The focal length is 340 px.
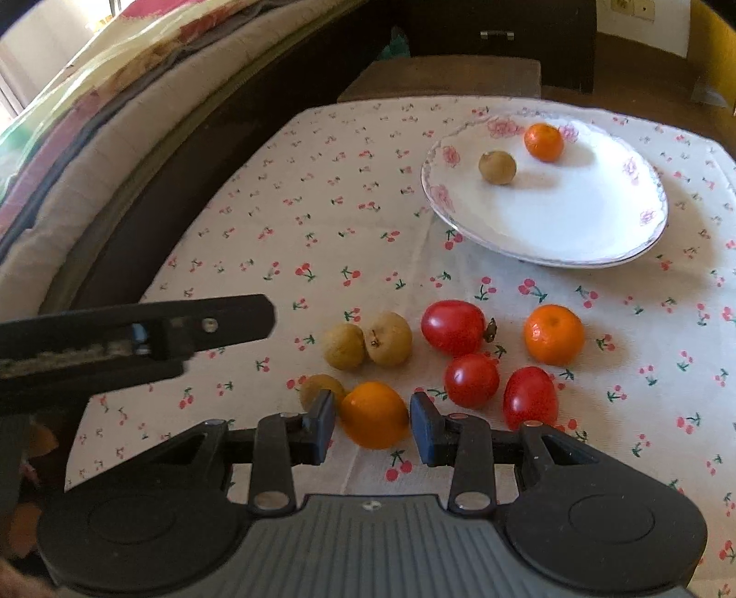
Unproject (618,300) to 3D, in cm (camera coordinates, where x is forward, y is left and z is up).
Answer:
(17.5, -15.6, 1.2)

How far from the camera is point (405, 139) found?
319mm

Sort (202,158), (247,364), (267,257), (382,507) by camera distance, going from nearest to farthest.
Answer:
(382,507) → (247,364) → (267,257) → (202,158)

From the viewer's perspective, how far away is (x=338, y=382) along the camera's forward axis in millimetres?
190

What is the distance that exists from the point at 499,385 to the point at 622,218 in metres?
0.157

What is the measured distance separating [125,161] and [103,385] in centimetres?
34.3

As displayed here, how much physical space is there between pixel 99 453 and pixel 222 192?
1.006 ft

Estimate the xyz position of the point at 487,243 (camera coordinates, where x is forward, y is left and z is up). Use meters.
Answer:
(0.180, -0.065, 0.043)

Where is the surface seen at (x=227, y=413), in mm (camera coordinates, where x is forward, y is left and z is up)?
(211, 97, -63)

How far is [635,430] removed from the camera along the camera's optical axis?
0.138 meters

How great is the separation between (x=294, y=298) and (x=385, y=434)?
0.472ft

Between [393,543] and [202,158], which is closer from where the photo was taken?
[393,543]

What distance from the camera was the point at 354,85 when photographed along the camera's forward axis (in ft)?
1.402

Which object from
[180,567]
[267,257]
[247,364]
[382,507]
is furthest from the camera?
[267,257]

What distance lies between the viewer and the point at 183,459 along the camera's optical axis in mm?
73

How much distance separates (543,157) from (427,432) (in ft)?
0.813

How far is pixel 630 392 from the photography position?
14.9cm

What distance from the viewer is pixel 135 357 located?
0.241 ft

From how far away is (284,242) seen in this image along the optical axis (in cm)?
27.7

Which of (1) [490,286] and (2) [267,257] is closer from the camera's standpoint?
(1) [490,286]

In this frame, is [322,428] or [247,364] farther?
[247,364]

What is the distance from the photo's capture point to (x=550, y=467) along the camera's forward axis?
0.208 feet

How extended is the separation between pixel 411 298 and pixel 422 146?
0.183 m
